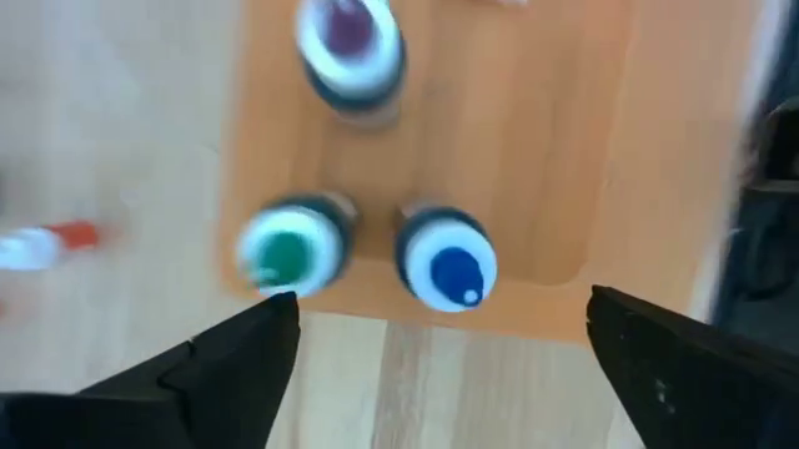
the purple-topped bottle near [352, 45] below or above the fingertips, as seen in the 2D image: above
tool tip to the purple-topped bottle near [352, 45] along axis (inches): 1.3
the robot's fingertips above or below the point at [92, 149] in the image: below
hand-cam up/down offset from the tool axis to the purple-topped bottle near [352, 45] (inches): up by 2.6
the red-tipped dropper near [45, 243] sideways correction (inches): left by 6.8
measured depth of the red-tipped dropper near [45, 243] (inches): 7.1
